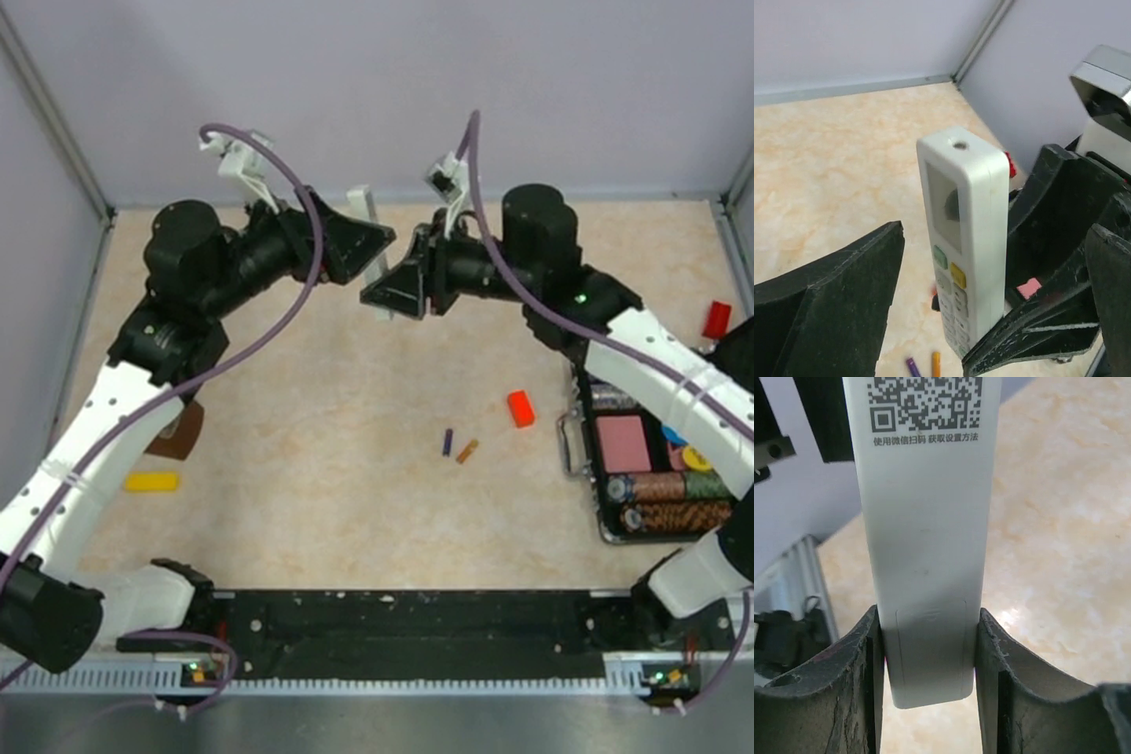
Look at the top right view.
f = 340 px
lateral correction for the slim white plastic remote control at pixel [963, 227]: Left.
